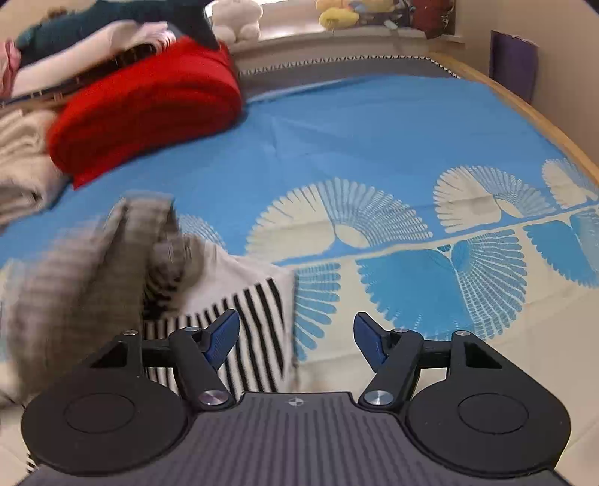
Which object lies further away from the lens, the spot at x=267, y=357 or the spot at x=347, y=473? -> The spot at x=267, y=357.
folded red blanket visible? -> Yep.
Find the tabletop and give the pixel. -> Tabletop not found.
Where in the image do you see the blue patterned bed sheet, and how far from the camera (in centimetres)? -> x=374, y=149, 49.8 cm
